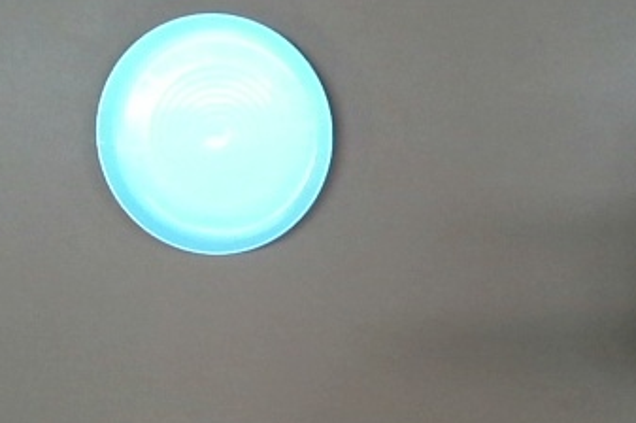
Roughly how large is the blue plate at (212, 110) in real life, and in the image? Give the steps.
Real size ≈ 18.4 cm
Opposite edges: (214, 14), (214, 253)
Apparent size = 253 - 14 = 239 px
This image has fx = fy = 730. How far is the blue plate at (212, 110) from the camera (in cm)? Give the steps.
Distance from the camera = focal length * real size / apparent size = 730 * 18.4 / 239 = 56.2 cm
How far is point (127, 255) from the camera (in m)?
0.603
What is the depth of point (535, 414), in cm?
62.0
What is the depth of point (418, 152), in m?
0.584
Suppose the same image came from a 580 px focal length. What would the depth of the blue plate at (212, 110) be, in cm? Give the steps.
Distance from the camera = focal length * real size / apparent size = 580 * 18.4 / 239 = 44.7 cm
